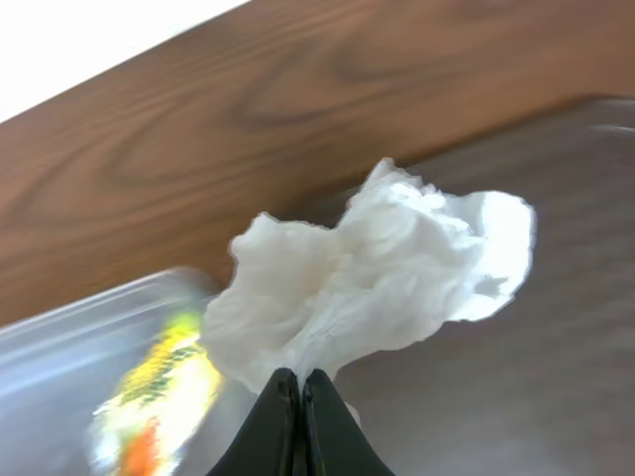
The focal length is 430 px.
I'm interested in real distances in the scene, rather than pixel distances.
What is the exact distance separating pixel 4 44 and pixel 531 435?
0.442 meters

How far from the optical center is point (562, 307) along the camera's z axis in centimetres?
26.5

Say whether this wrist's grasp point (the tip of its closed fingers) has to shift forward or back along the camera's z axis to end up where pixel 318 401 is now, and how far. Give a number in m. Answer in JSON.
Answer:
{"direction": "back", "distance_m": 0.021}

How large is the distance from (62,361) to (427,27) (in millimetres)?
370

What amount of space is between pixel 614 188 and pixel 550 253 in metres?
0.059

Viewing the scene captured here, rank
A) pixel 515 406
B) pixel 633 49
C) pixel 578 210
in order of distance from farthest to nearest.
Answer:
pixel 633 49
pixel 578 210
pixel 515 406

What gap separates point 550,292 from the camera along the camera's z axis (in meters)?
0.268

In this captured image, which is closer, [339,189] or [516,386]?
[516,386]

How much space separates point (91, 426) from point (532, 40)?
1.360ft

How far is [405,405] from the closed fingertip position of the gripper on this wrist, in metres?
0.188

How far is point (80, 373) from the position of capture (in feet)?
0.962

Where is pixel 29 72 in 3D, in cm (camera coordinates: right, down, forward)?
(-23.4, -13.5, 33.4)

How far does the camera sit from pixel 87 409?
286 millimetres

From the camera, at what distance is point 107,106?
0.356 m

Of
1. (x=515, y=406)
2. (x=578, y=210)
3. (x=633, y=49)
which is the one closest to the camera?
(x=515, y=406)

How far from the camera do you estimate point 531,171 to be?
0.290 metres

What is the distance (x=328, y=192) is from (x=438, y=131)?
0.292 ft

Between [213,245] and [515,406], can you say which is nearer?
[515,406]

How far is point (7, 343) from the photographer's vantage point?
308mm

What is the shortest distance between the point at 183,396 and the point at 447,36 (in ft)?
1.033

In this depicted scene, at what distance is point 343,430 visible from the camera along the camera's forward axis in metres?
0.065

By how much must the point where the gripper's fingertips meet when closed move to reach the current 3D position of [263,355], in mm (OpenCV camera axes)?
(-8, -3, 17)

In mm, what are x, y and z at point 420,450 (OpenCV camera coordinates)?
(60, 124, 253)

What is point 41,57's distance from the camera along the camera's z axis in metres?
0.328

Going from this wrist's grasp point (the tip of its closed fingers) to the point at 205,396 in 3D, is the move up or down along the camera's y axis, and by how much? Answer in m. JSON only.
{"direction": "down", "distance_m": 0.063}

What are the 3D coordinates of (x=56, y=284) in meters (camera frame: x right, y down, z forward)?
(-0.200, 0.036, 0.317)

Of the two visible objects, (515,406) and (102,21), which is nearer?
(515,406)
